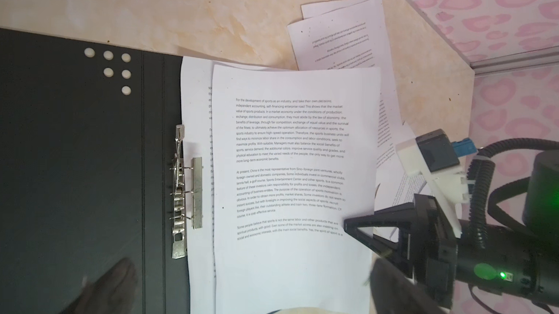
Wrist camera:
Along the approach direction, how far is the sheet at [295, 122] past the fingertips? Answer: About 0.233 meters.
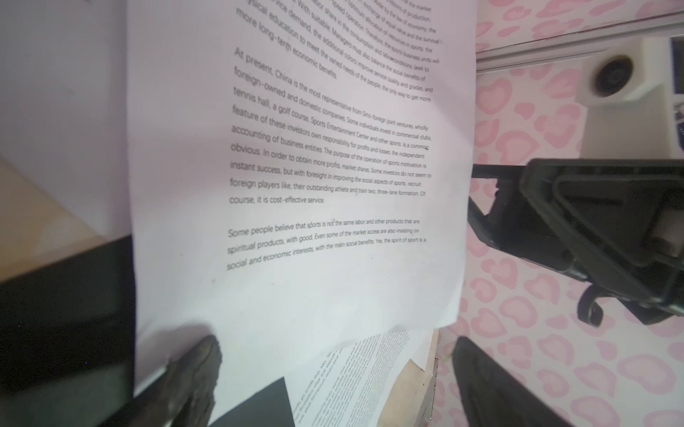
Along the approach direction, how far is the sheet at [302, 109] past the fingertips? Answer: About 0.057 meters.
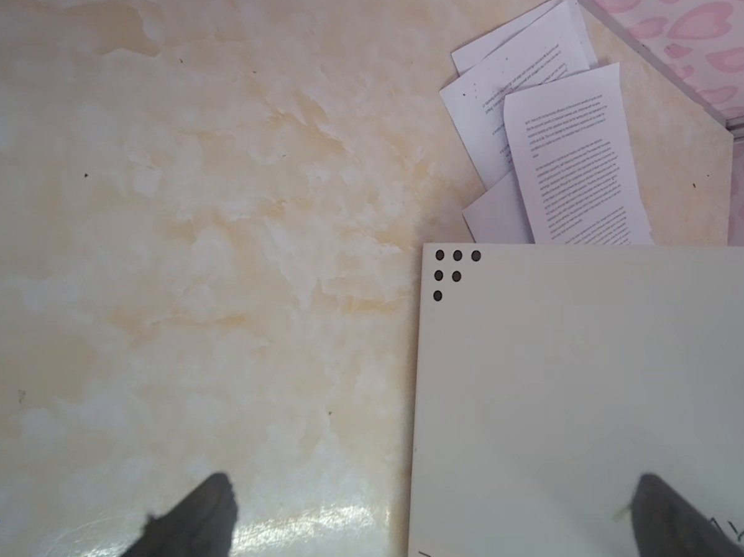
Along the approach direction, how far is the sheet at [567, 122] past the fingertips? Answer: About 0.408 meters.
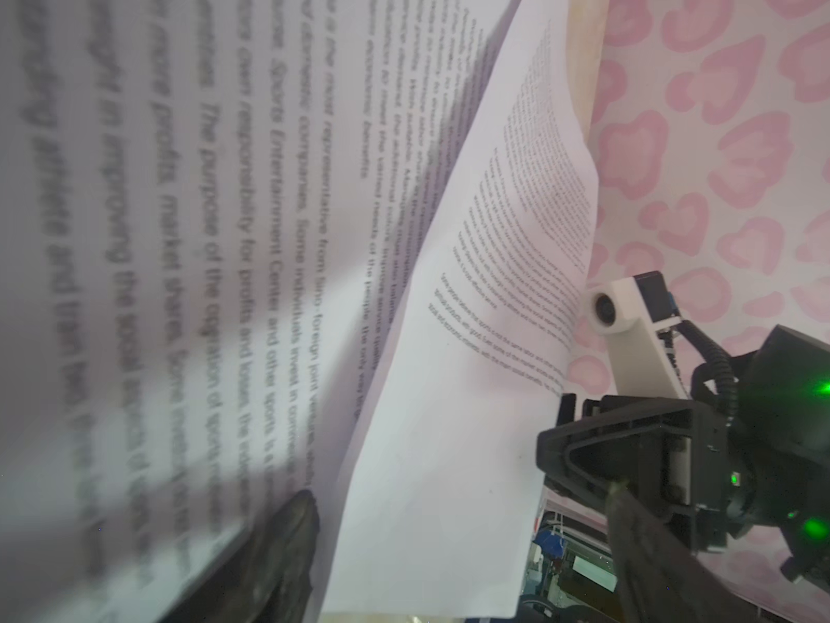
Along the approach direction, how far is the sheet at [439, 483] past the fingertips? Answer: About 0.040 meters.
